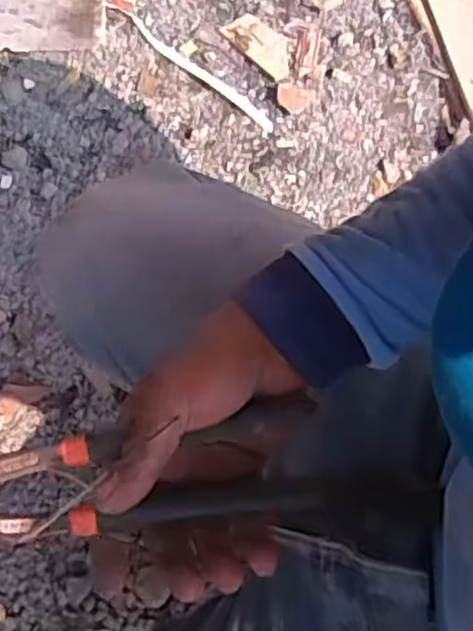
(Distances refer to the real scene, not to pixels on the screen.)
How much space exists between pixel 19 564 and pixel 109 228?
1.252 feet

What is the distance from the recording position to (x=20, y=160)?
0.82 metres

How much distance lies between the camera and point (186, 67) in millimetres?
879

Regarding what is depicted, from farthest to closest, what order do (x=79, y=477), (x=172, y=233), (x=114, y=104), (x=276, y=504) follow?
(x=114, y=104)
(x=79, y=477)
(x=172, y=233)
(x=276, y=504)

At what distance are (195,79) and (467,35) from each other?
0.36 metres

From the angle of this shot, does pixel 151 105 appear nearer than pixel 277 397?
No

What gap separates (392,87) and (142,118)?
31.7cm

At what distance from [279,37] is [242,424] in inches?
25.83

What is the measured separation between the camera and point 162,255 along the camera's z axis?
0.52m

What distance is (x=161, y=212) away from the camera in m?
0.54

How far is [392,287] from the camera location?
15.49 inches

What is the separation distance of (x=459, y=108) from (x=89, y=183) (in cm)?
46.4

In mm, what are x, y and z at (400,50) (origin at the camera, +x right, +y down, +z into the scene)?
(212, -339, 915)

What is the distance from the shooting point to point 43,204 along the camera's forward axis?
0.82m

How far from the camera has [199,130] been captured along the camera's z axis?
0.86 meters

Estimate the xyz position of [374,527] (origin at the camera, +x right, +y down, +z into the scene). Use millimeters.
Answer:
(74, 113, 462)

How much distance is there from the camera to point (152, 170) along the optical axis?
59.4cm

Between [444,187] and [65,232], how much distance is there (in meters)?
0.29

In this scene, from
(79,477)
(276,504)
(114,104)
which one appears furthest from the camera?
(114,104)

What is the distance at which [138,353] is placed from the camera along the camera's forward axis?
1.765 feet

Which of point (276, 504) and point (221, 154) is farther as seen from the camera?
point (221, 154)

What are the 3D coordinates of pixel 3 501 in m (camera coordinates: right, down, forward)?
(-0.231, 0.177, 0.747)
